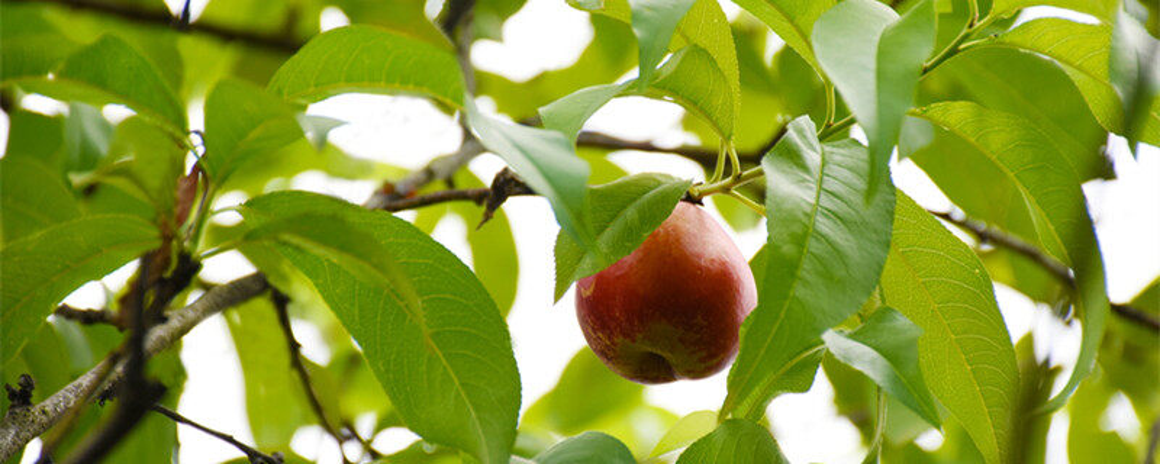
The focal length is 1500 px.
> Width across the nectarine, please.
About 6.0 cm across.
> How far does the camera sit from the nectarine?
It's 50.4 cm away.
